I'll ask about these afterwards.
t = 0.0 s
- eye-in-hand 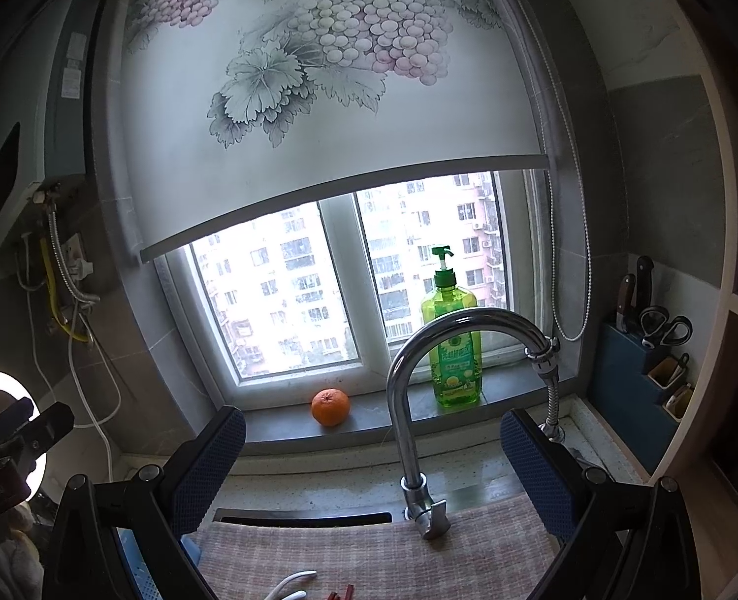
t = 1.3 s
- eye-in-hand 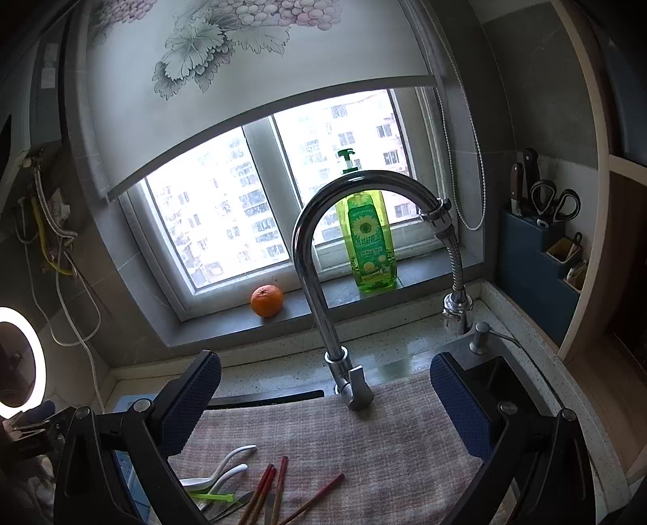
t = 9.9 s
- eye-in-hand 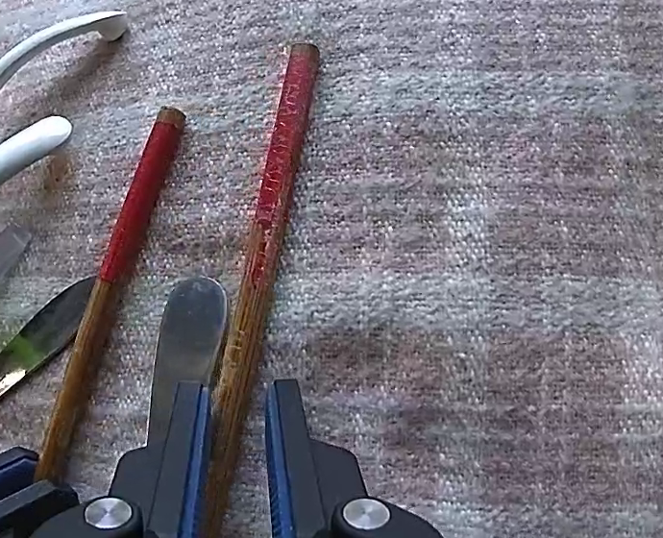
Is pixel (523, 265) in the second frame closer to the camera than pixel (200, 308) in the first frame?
yes
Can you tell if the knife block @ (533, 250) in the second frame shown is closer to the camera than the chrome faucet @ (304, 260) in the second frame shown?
no
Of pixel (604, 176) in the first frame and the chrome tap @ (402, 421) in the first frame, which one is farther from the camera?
pixel (604, 176) in the first frame
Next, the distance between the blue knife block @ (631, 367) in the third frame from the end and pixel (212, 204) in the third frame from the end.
75.3 cm
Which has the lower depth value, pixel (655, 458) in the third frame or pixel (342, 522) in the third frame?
pixel (342, 522) in the third frame
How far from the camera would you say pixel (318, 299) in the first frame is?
59.0 cm
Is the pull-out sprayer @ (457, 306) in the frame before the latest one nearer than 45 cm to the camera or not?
yes
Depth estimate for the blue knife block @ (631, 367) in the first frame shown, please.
35.4 cm
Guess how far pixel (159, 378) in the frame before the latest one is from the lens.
56.3 cm
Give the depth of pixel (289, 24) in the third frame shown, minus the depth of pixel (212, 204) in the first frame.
-30.2 cm
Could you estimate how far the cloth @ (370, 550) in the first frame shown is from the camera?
31.7 cm
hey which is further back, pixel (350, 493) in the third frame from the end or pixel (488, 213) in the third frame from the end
pixel (488, 213) in the third frame from the end
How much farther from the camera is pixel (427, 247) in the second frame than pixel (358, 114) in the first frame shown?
16.7 cm
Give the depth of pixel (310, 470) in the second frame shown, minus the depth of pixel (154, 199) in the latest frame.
12.2 cm
